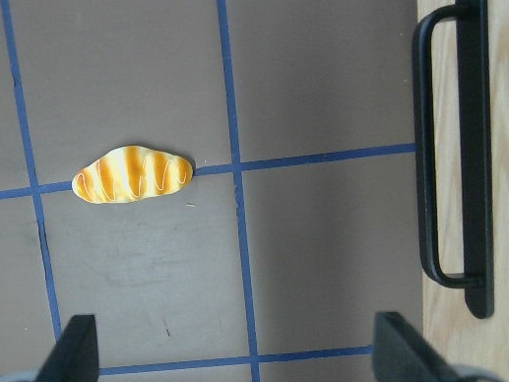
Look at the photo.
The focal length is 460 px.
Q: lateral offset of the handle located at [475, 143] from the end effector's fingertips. right: 6.7in
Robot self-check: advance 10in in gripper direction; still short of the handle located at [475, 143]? no
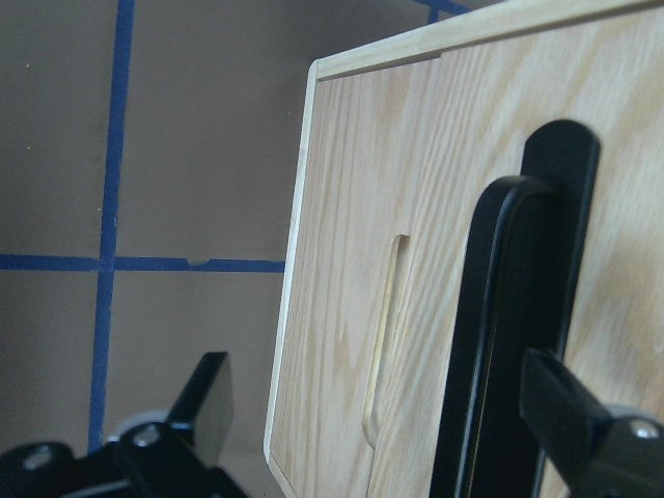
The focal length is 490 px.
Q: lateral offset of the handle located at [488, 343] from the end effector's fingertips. right: 1.4in
